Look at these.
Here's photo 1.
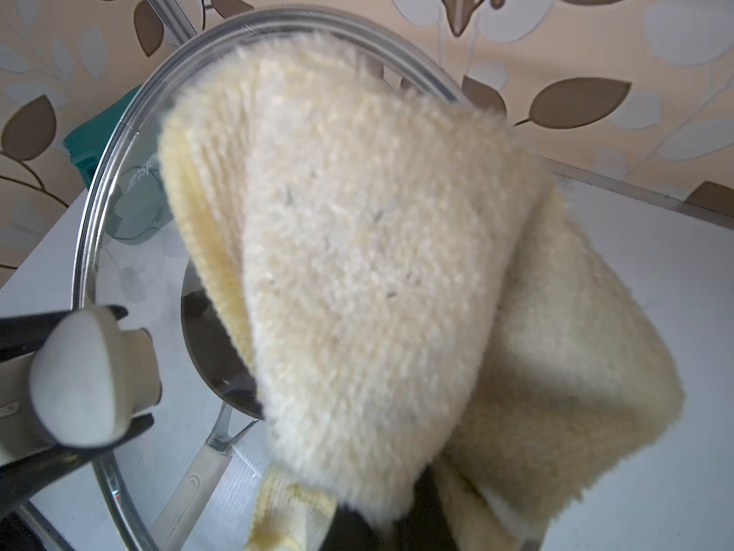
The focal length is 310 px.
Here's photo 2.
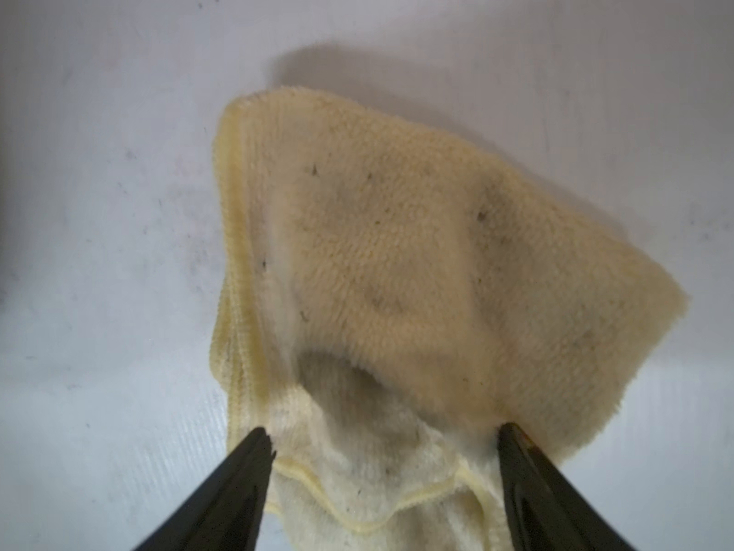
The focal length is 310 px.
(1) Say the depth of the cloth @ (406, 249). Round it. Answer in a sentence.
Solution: From the lens, the cloth @ (406, 249) is about 8 centimeters away.
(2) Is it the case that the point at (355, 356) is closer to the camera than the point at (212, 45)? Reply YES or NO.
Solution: YES
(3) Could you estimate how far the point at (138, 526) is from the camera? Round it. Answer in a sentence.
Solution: The range from the camera to the point at (138, 526) is 17 centimeters.
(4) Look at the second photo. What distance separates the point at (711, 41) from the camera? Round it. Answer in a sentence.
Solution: The estimated depth of the point at (711, 41) from the camera is 9 centimeters.
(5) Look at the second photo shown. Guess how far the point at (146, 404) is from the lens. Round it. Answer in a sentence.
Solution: Along the camera's viewing axis, the point at (146, 404) is 15 centimeters out.
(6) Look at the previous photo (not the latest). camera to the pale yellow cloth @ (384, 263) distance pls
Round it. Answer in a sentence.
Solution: The pale yellow cloth @ (384, 263) is at a depth of 6 centimeters.
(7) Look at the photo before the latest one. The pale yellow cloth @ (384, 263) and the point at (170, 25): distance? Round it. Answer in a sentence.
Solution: The distance separating the pale yellow cloth @ (384, 263) and the point at (170, 25) is roughly 82 centimeters.
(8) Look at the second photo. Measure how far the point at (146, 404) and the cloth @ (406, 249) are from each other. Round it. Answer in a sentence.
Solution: Measured point to point, the point at (146, 404) and the cloth @ (406, 249) are 15 centimeters apart.
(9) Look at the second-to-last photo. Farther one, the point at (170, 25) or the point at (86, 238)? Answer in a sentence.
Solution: Between the point at (170, 25) and the point at (86, 238), the one lying at greater depth is the point at (170, 25).
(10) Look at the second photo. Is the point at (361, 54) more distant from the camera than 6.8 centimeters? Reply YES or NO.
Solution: YES
